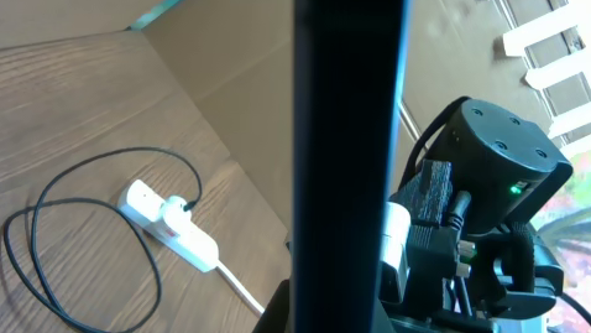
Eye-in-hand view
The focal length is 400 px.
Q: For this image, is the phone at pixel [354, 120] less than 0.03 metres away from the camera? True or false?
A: false
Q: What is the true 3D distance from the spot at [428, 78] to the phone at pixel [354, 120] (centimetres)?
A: 98.1 centimetres
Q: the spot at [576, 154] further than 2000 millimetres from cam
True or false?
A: false
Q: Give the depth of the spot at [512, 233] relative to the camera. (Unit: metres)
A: 0.242 metres
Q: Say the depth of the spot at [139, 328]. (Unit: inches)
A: 21.7 inches
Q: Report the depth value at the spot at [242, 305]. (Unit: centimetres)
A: 77.7 centimetres
